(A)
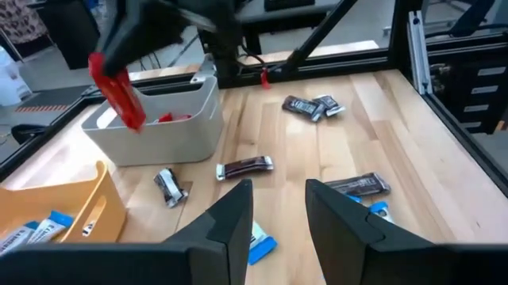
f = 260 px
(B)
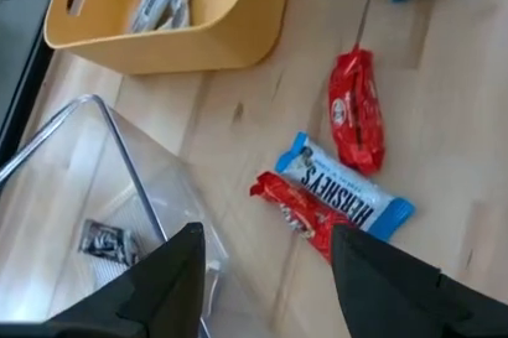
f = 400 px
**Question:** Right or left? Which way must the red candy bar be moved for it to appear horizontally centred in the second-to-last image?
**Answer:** right

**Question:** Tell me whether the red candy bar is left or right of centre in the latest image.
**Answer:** right

